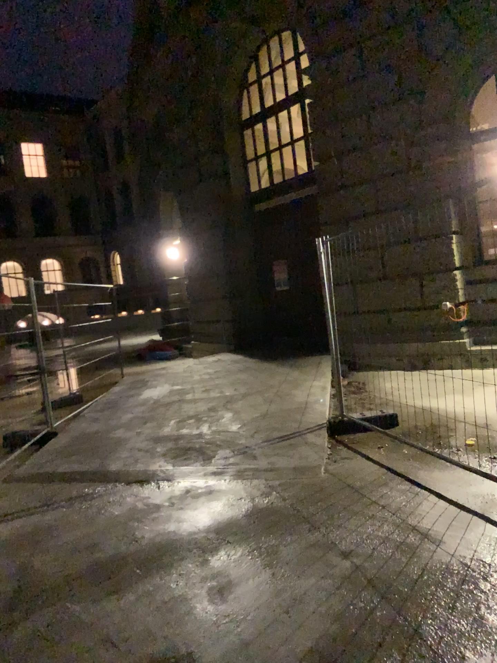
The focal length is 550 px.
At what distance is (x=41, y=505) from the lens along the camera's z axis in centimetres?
420

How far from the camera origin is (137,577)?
2.89 metres

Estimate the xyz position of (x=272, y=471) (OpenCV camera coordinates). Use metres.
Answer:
(0.19, 1.17, 4.40)

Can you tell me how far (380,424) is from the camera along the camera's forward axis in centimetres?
458

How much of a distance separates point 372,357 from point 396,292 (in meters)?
0.73

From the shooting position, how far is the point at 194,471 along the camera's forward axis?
458cm

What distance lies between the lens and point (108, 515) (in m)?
3.84

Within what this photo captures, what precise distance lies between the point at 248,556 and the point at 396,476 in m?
1.48

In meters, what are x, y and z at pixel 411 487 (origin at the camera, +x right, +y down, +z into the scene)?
(1.12, 1.11, 3.78)

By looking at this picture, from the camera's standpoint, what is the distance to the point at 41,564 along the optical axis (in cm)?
318

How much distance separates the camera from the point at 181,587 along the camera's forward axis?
2736 millimetres

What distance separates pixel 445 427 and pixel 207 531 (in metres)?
1.80

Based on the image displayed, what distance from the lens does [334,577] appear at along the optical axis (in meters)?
2.68

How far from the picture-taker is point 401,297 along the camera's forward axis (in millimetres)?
4223

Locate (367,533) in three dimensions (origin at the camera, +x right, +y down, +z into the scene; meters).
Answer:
(0.68, 1.18, 3.12)

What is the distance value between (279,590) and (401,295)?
7.92 ft

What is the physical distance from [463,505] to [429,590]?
103cm
